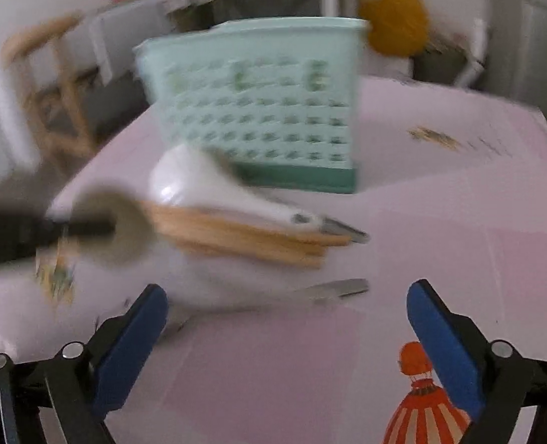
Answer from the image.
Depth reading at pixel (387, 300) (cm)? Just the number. 18.1
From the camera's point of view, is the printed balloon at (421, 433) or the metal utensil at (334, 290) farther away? metal utensil
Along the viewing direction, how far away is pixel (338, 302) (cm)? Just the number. 18.5
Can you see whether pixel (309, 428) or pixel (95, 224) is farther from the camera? pixel (95, 224)
